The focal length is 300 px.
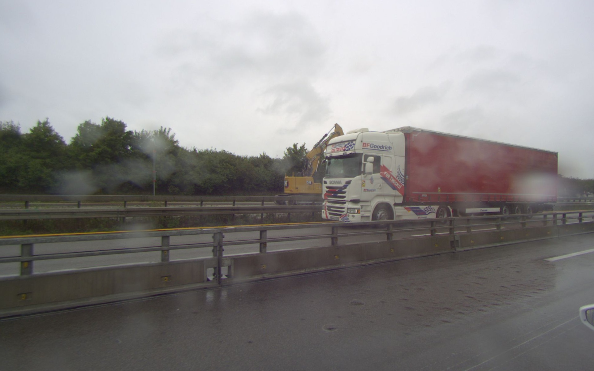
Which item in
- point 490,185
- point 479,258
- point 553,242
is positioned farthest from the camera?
point 490,185

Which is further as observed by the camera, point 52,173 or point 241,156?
point 241,156

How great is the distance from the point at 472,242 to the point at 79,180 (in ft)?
116

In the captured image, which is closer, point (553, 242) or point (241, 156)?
point (553, 242)

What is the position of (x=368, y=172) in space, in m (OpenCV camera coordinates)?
(2.77, -0.57, 12.26)

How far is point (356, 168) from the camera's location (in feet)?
41.4

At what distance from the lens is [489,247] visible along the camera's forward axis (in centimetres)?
882

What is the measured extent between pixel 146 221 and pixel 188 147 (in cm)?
2902

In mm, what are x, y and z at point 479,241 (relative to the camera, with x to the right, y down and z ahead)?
(4916, 1412, 8315)

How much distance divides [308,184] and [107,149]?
66.4 ft

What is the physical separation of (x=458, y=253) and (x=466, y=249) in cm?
30

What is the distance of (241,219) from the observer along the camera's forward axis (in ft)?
42.0

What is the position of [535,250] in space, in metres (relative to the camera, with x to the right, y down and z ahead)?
(7.27, 1.86, 9.38)

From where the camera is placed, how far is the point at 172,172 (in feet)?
115

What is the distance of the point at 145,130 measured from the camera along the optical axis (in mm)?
34717

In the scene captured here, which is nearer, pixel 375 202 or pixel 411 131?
pixel 375 202

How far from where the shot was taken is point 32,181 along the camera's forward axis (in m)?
27.7

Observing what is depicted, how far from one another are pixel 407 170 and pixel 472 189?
4.50 metres

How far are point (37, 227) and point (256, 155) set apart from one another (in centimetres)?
3524

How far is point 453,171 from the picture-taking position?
556 inches

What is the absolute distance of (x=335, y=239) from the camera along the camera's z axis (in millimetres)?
5751

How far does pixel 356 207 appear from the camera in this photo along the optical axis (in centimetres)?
1266

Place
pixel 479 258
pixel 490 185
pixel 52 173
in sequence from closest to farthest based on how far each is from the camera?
pixel 479 258 → pixel 490 185 → pixel 52 173
